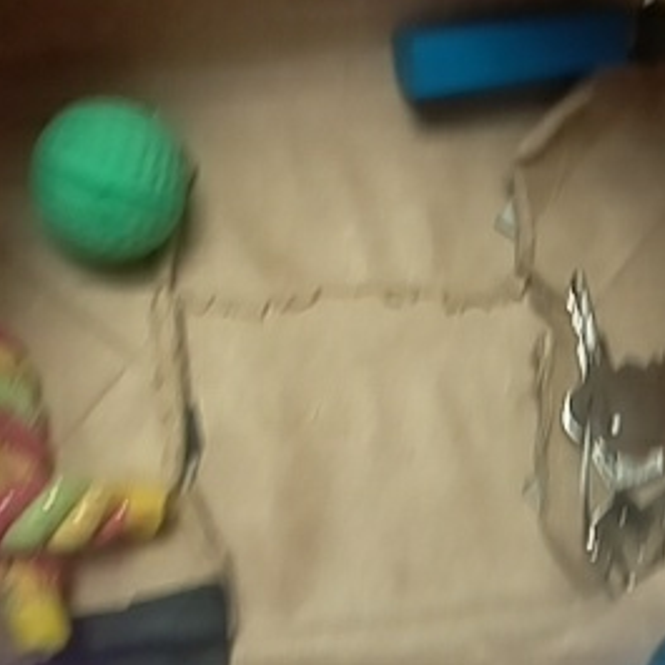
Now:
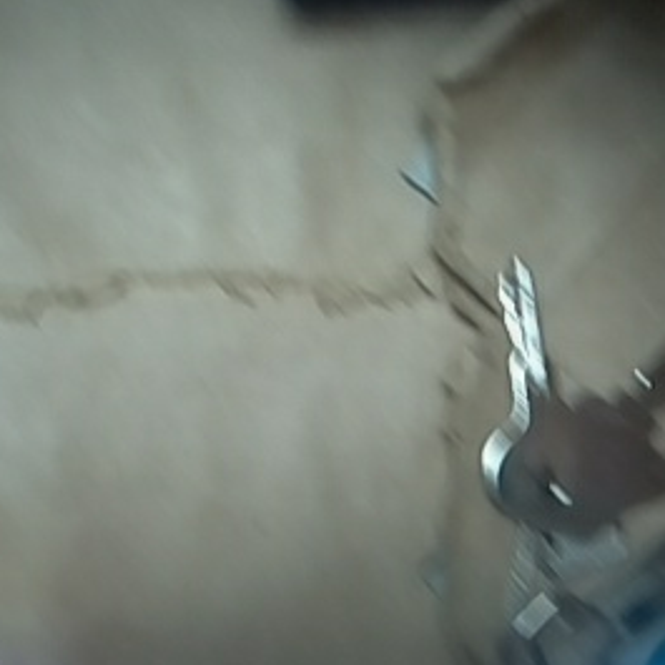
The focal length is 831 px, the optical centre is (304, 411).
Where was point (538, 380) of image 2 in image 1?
[594, 354]
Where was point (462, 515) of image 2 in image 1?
[549, 448]
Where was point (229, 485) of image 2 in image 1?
[390, 424]
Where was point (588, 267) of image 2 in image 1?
[624, 276]
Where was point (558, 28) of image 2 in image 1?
[593, 124]
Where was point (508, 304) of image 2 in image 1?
[572, 303]
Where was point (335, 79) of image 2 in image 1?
[448, 163]
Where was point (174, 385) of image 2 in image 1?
[352, 359]
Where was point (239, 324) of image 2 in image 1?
[393, 319]
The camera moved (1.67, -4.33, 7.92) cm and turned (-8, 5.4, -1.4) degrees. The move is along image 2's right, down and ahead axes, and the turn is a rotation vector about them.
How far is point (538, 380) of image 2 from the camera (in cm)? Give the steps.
Match in image 1: (594, 354)
Lens distortion: small
With the camera's turn undone = (594, 354) rotated by (8, -5.4, 1.4) degrees = (516, 245)
Parallax in y = 245 - 380 = -135 px
Pixels from centre = 245 - 411 = -166 px
Depth = (focal length * move down - pixels from centre * move ahead) / parallax = (831 * (-4.33) - (-166) * 7.92) / (-135) = (-3598.23 - (-1314.72)) / (-135) = -2283.51 / (-135) = 16.9 cm
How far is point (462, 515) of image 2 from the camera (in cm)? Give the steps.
Match in image 1: (549, 448)
Lens distortion: small
With the camera's turn undone = (549, 448) rotated by (8, -5.4, 1.4) degrees = (467, 337)
Parallax in y = 337 - 515 = -178 px
Pixels from centre = 337 - 411 = -74 px
Depth = (focal length * move down - pixels from centre * move ahead) / parallax = (831 * (-4.33) - (-74) * 7.92) / (-178) = (-3598.23 - (-586.08)) / (-178) = -3012.15 / (-178) = 16.9 cm
